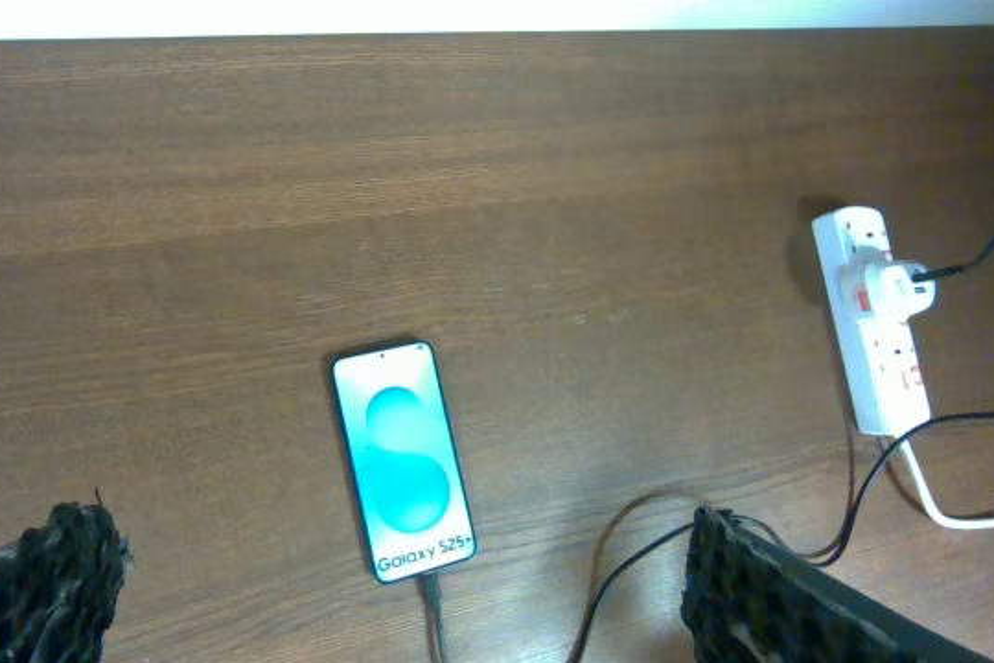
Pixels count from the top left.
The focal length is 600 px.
[request] The white adapter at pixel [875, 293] is fixed in place; which horizontal direction should the phone be shifted to reach it? Format: JSON
[reply] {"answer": "right"}
[request] Relative to where the phone is in the frame, is the white adapter up or down? Format: JSON
[reply] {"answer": "up"}
[request] Does the phone measure less than 6.8 inches in width? Format: JSON
[reply] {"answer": true}
